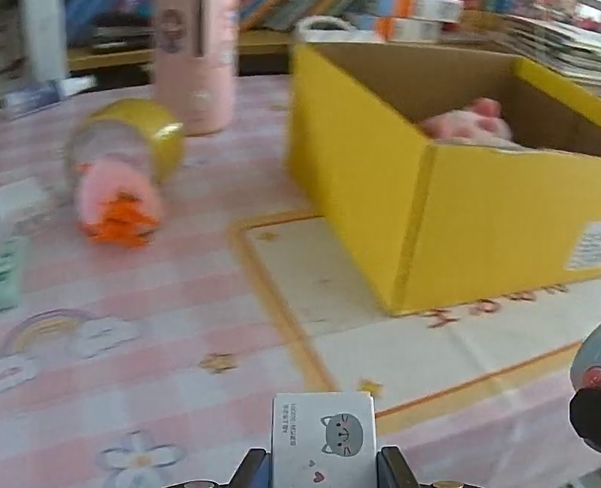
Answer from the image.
Q1. What's the extra depth of the surface at <246, 15> beyond the surface at <322, 347>?
A1. approximately 469 millimeters

Q2. depth of the surface at <175, 49>
A2. approximately 517 millimeters

Q3. How far is the surface at <556, 235> located from the surface at <26, 370>?
A3. approximately 349 millimeters

